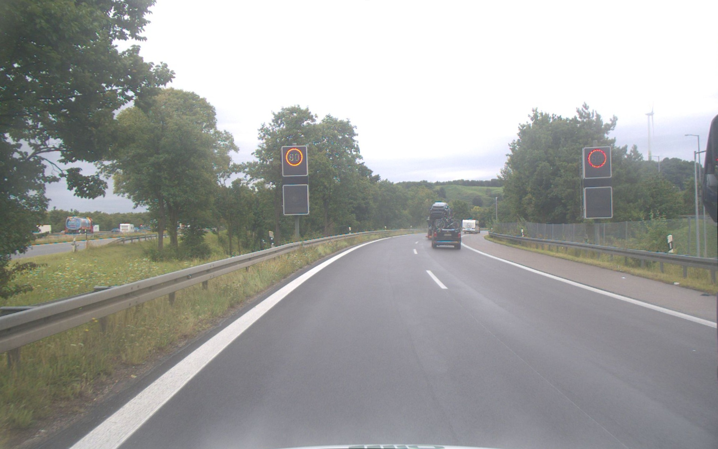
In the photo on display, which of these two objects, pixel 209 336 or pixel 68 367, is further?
pixel 209 336

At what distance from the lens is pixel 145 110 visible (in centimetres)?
974

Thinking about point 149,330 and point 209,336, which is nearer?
point 149,330

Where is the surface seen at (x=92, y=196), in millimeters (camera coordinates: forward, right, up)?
(11558, -5209, 443)

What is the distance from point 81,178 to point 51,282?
851cm

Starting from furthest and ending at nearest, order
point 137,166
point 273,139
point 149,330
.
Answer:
point 273,139
point 137,166
point 149,330

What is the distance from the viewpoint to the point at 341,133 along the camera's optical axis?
2572 inches

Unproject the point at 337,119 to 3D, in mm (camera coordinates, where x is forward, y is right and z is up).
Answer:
(65756, -2958, 10494)

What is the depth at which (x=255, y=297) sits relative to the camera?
12.5m

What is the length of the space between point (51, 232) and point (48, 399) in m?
5.76

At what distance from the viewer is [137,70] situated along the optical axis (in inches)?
371

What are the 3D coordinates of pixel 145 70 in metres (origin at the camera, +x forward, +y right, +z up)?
(9.50, -3.46, 2.26)

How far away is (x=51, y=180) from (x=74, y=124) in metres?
1.59

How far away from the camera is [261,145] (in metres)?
37.4

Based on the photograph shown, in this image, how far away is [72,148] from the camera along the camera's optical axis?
446 inches

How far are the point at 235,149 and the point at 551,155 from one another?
2784 centimetres

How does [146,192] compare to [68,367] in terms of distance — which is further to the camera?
[146,192]

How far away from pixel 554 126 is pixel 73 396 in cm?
5782

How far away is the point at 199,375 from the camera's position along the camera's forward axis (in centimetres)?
597

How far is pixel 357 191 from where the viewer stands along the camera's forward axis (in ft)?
214

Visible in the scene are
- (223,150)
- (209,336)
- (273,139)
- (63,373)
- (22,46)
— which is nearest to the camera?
(63,373)

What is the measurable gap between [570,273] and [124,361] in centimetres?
1698

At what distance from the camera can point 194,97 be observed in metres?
49.7
